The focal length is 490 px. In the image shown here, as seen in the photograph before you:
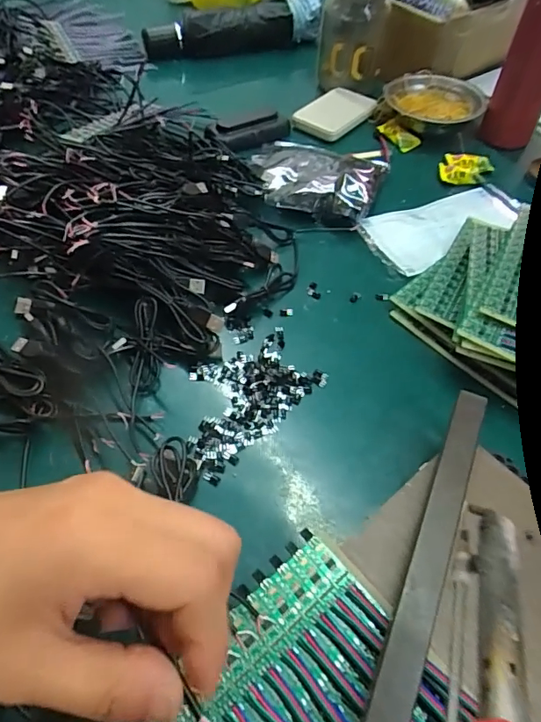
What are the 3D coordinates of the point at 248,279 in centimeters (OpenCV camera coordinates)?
(-2.1, -7.6, 46.0)

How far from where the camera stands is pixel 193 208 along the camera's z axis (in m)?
0.445

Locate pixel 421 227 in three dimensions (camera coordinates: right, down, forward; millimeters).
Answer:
(158, -141, 514)

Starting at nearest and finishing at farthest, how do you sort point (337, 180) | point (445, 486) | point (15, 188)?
point (445, 486) → point (15, 188) → point (337, 180)

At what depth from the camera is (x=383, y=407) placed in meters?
0.389

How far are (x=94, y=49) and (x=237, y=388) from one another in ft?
2.144

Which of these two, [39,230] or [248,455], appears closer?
[248,455]

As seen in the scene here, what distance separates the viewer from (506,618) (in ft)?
0.496

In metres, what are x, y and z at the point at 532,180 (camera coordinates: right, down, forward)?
(0.308, -0.212, 0.574)

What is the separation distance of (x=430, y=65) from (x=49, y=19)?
58.3cm

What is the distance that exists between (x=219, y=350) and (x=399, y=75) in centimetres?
50.0

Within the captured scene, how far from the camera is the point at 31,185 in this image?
41.2cm

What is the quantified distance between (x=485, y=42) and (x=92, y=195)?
1.889 ft

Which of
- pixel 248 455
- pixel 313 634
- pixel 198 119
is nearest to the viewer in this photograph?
pixel 313 634

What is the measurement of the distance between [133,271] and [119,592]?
306mm

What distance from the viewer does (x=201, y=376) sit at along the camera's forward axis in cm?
39.3

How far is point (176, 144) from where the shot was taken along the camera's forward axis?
0.545 metres

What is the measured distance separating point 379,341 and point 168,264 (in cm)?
19.5

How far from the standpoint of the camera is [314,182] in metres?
0.518

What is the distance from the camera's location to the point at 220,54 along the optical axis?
740 mm

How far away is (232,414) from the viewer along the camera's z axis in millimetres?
372

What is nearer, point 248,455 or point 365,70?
point 248,455

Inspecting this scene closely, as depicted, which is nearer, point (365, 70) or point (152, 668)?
point (152, 668)
